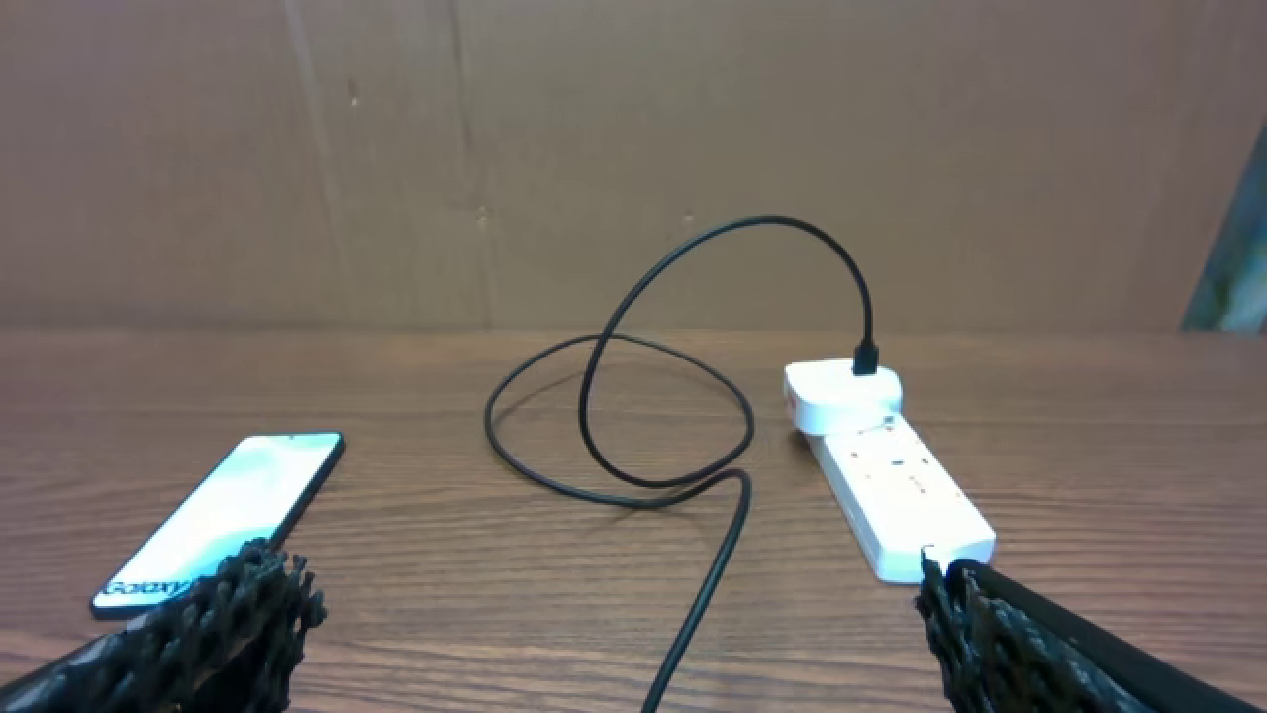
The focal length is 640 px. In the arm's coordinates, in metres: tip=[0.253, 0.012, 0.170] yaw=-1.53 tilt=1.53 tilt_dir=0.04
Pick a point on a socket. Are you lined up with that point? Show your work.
Socket: pixel (885, 470)
Going straight down, the gripper lands: below the picture
Offset right in the picture ≈ 0.146 m
Offset up in the picture ≈ 0.239 m
Picture right, in the arm's axes = (cos(yaw), sin(yaw)) = (cos(-1.53), sin(-1.53)) = (0.041, -0.999)
Picture up, in the arm's axes = (-sin(yaw), cos(yaw)) = (0.999, 0.041)
Move = offset right * picture right + offset up * picture up = 0.146 * (0.041, -0.999) + 0.239 * (0.999, 0.041) = (0.245, -0.136) m
New position = tip + move = (0.253, 0.012) + (0.245, -0.136) = (0.498, -0.124) m
Length of the move = sqrt(0.245^2 + (-0.136)^2) = 0.280 m
Lined up (within 0.02 m)? 0.280 >= 0.02, so no
